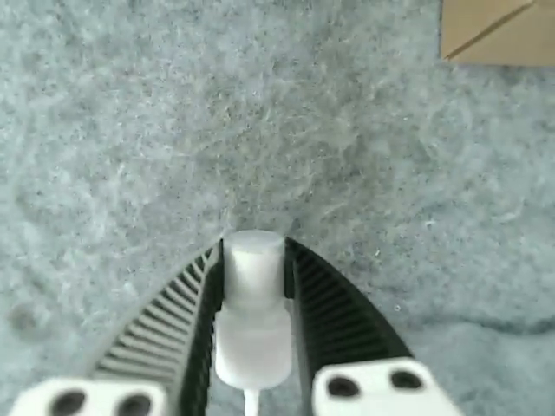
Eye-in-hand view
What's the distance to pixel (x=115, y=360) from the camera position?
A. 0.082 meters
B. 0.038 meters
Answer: A
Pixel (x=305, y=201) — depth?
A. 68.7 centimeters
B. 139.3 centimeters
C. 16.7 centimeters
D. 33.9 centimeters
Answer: C
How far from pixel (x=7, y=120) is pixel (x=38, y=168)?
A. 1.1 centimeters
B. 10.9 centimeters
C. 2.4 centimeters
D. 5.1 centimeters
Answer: C
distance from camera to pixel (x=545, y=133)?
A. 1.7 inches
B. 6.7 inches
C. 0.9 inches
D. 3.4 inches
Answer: B
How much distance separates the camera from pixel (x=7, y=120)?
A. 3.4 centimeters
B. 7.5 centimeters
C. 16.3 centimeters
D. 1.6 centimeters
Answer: C
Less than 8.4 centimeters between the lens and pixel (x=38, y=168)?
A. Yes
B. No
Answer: B
